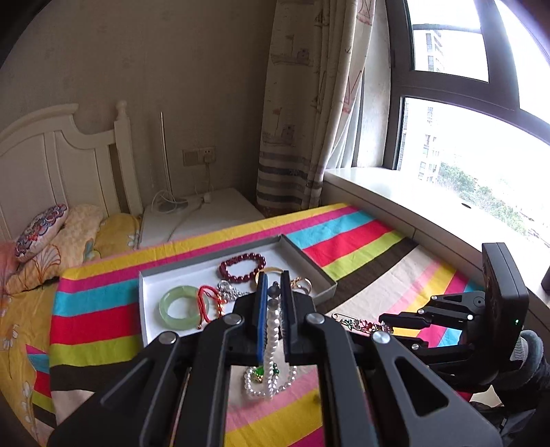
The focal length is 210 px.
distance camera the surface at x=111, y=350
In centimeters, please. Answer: 19.9 cm
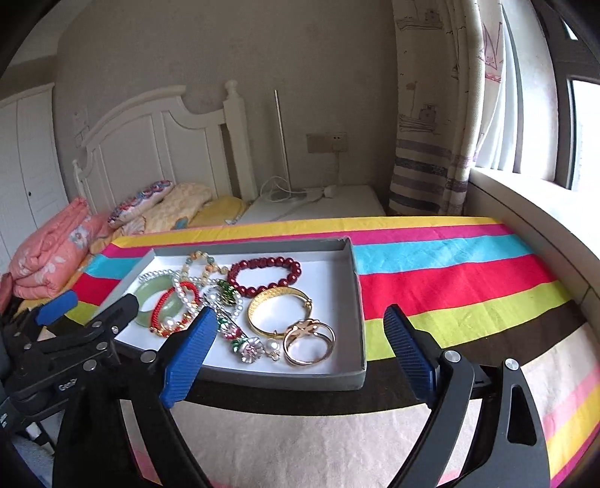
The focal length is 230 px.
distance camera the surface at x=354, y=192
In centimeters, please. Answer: 92.0 cm
